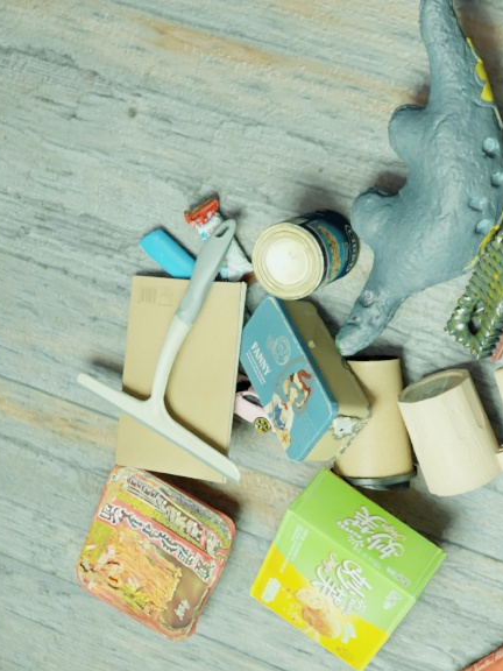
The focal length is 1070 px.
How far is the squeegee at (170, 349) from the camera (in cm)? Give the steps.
Edges: (228, 220), (233, 482)
Actual size across the view ≈ 27.3 cm
Apparent size = sqrt((233 - 228)^2 + (482 - 220)^2) = 262 px
Distance = focal length * actual size / apparent size = 1070 * 27.3 / 262 = 111.5 cm
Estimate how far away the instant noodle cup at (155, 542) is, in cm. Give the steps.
Edges: (91, 523), (218, 581)
Actual size across the view ≈ 16.2 cm
Apparent size = sqrt((218 - 91)^2 + (581 - 523)^2) = 140 px
Distance = focal length * actual size / apparent size = 1070 * 16.2 / 140 = 123.8 cm
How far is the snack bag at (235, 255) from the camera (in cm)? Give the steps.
Edges: (210, 195), (252, 281)
Actual size across the view ≈ 10.2 cm
Apparent size = sqrt((252 - 210)^2 + (281 - 195)^2) = 96 px
Distance = focal length * actual size / apparent size = 1070 * 10.2 / 96 = 113.7 cm
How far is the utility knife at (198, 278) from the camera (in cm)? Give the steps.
Edges: (234, 222), (182, 322)
Actual size across the view ≈ 12.1 cm
Apparent size = sqrt((234 - 182)^2 + (322 - 222)^2) = 113 px
Distance = focal length * actual size / apparent size = 1070 * 12.1 / 113 = 114.6 cm
